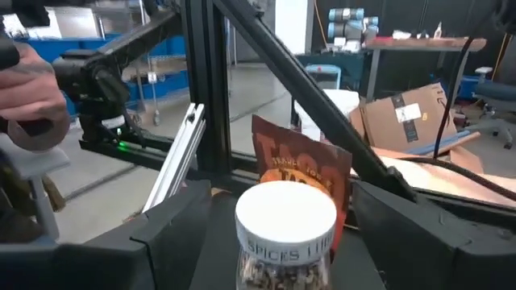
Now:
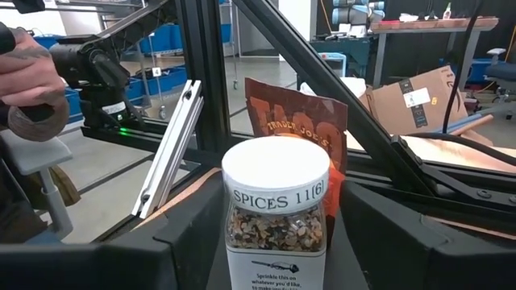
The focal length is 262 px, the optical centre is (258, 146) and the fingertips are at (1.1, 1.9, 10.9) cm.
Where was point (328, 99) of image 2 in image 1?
[333, 146]
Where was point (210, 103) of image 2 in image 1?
[212, 123]
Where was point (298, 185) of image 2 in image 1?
[308, 240]
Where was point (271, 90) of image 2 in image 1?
[277, 130]
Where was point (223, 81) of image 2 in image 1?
[226, 102]
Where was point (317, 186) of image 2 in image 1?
[325, 238]
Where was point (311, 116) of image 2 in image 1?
[316, 158]
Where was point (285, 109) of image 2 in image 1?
[291, 149]
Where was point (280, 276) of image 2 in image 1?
out of view
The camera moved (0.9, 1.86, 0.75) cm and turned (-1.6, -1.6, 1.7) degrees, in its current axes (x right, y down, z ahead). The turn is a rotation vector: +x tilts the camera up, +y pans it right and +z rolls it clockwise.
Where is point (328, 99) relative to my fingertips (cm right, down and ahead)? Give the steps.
In image 1: (333, 146)
Lens distortion: small
Without the rotation = (333, 146) rotated by (1.6, 1.6, -1.7) degrees = (341, 136)
Shift in y = 136 - 99 = 37 px
Pixels from centre = 136 - 146 = -10 px
Depth = (focal length × move down - pixels from centre × move ahead) / shift = (262 × 1.86 - (-10) × 0.75) / 37 = (487.32 - (-7.5)) / 37 = 494.82 / 37 = 13.4 cm
Right of the camera = (x - centre x) × depth / focal length = (328 - 258) × 13.4 / 262 = 3.6 cm
Down from the camera = (y - centre y) × depth / focal length = (99 - 146) × 13.4 / 262 = -2.4 cm
Offset = (right, down, depth) - fingertips = (3.6, -2.4, 13.4) - (1.1, 1.9, 10.9) = (2.5, -4.3, 2.5) cm
Would the fingertips close on that exact spot? no
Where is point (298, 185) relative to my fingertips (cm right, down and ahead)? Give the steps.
In image 1: (308, 240)
Lens distortion: small
Without the rotation = (308, 240) rotated by (1.6, 1.6, -1.7) degrees = (318, 231)
Shift in y = 231 - 185 = 46 px
Pixels from centre = 231 - 146 = 85 px
Depth = (focal length × move down - pixels from centre × move ahead) / shift = (262 × 1.86 - 85 × 0.75) / 46 = (487.32 - 63.75) / 46 = 423.57 / 46 = 9.2 cm
Right of the camera = (x - centre x) × depth / focal length = (298 - 258) × 9.2 / 262 = 1.4 cm
Down from the camera = (y - centre y) × depth / focal length = (185 - 146) × 9.2 / 262 = 1.4 cm
Offset = (right, down, depth) - fingertips = (1.4, 1.4, 9.2) - (1.1, 1.9, 10.9) = (0.3, -0.5, -1.7) cm
Would the fingertips close on that exact spot? maybe
